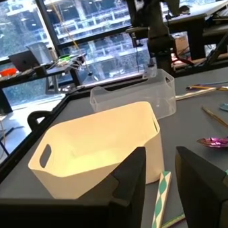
the striped handle at pixel (161, 191) forward offset from the gripper tips along the gripper's axis: 146 mm
Wrist camera up/down from the gripper's centerline toward the striped handle at pixel (161, 191): Down
L/R offset from the jaws to the striped handle at pixel (161, 191): Right by 20 mm
